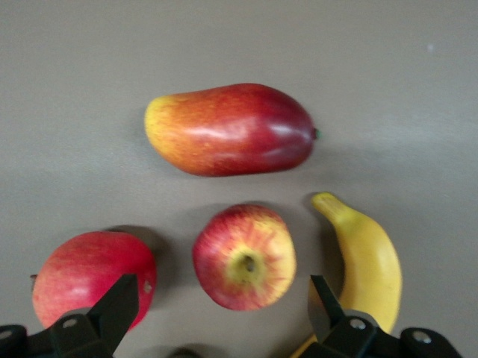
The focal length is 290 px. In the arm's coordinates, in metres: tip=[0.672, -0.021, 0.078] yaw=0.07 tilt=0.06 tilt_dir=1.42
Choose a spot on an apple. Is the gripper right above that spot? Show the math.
Apple: at (246, 257)
Spot straight below the gripper: (224, 279)
Offset right in the picture ≈ 0.014 m
Offset up in the picture ≈ 0.012 m
Picture right, in the arm's axes = (cos(yaw), sin(yaw)) = (cos(0.07), sin(0.07)) = (0.998, 0.070)
Picture up, in the arm's axes = (-sin(yaw), cos(yaw)) = (-0.070, 0.998)
Move = offset right * picture right + offset up * picture up = 0.014 * (0.998, 0.070) + 0.012 * (-0.070, 0.998) = (0.013, 0.013) m
New position = tip + move = (0.672, -0.021) + (0.013, 0.013) = (0.685, -0.008) m
Distance to move = sqrt(0.013^2 + 0.013^2) = 0.018 m
Lined up (within 0.02 m)? 0.018 < 0.02, so yes
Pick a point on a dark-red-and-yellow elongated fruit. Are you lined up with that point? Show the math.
Dark-red-and-yellow elongated fruit: at (232, 129)
Spot straight below the gripper: (224, 279)
Offset right in the picture ≈ 0.007 m
Offset up in the picture ≈ 0.095 m
Picture right, in the arm's axes = (cos(yaw), sin(yaw)) = (cos(0.07), sin(0.07)) = (0.998, 0.070)
Picture up, in the arm's axes = (-sin(yaw), cos(yaw)) = (-0.070, 0.998)
Move = offset right * picture right + offset up * picture up = 0.007 * (0.998, 0.070) + 0.095 * (-0.070, 0.998) = (0.000, 0.095) m
New position = tip + move = (0.672, -0.021) + (0.000, 0.095) = (0.672, 0.074) m
Distance to move = sqrt(0.000^2 + 0.095^2) = 0.095 m
Lined up (within 0.02 m)? 0.095 >= 0.02, so no
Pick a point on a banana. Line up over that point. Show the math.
Banana: at (367, 261)
Spot straight below the gripper: (224, 279)
Offset right in the picture ≈ 0.105 m
Offset up in the picture ≈ 0.000 m
Picture right, in the arm's axes = (cos(yaw), sin(yaw)) = (cos(0.07), sin(0.07)) = (0.998, 0.070)
Picture up, in the arm's axes = (-sin(yaw), cos(yaw)) = (-0.070, 0.998)
Move = offset right * picture right + offset up * picture up = 0.105 * (0.998, 0.070) + 0.000 * (-0.070, 0.998) = (0.105, 0.007) m
New position = tip + move = (0.672, -0.021) + (0.105, 0.007) = (0.777, -0.014) m
Distance to move = sqrt(0.105^2 + 0.007^2) = 0.105 m
Lined up before the move (within 0.02 m)? 0.105 >= 0.02, so no
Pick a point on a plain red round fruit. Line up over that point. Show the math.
Plain red round fruit: at (90, 277)
Spot straight below the gripper: (224, 279)
Offset right in the picture ≈ -0.084 m
Offset up in the picture ≈ 0.004 m
Picture right, in the arm's axes = (cos(yaw), sin(yaw)) = (cos(0.07), sin(0.07)) = (0.998, 0.070)
Picture up, in the arm's axes = (-sin(yaw), cos(yaw)) = (-0.070, 0.998)
Move = offset right * picture right + offset up * picture up = -0.084 * (0.998, 0.070) + 0.004 * (-0.070, 0.998) = (-0.084, -0.002) m
New position = tip + move = (0.672, -0.021) + (-0.084, -0.002) = (0.588, -0.023) m
Distance to move = sqrt((-0.084)^2 + (-0.002)^2) = 0.084 m
Lined up before the move (within 0.02 m)? 0.084 >= 0.02, so no
